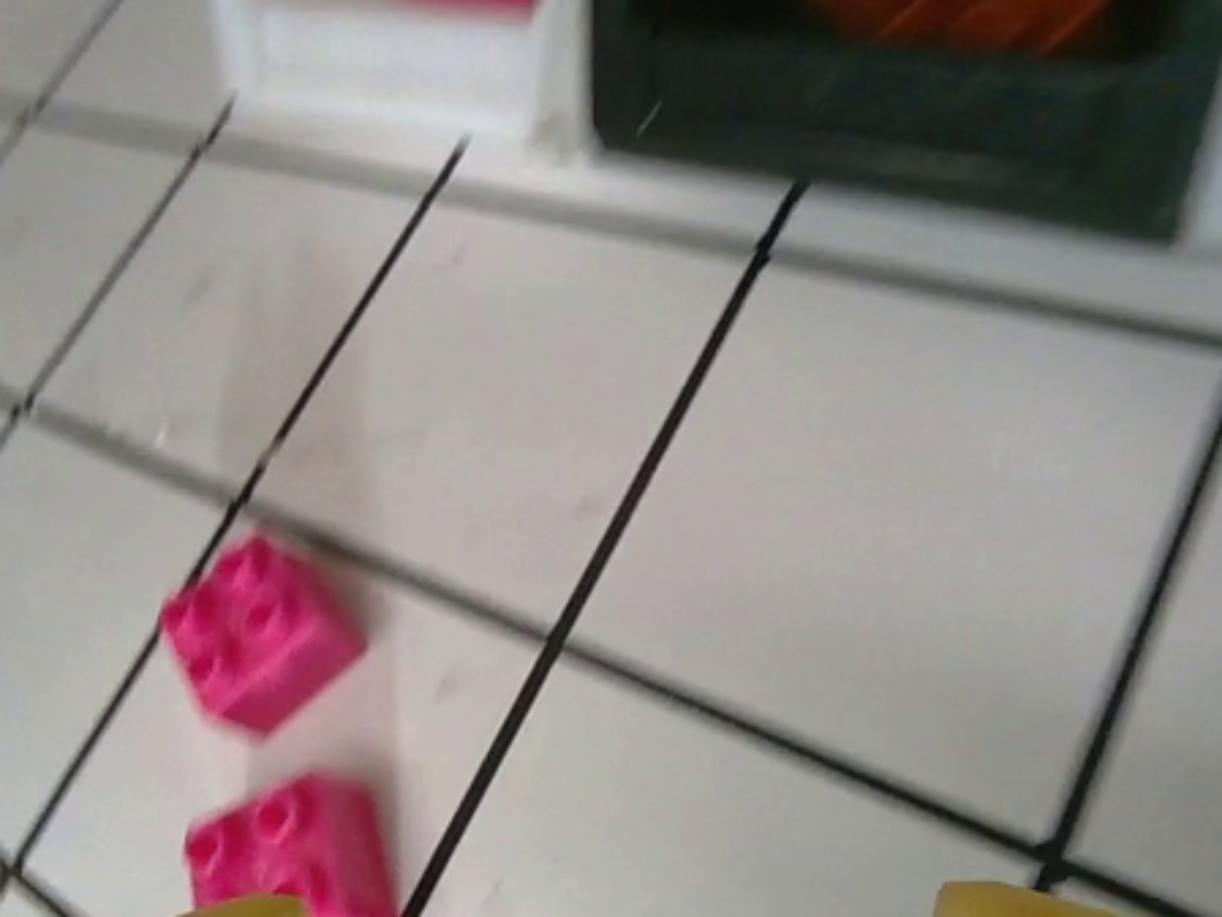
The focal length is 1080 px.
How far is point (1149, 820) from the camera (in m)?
0.168
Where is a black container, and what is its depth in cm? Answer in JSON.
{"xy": [711, 69], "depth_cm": 21.3}
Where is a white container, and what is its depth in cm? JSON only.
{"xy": [325, 36], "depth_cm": 26.7}
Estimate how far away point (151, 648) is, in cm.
26.0
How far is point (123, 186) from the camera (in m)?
0.348
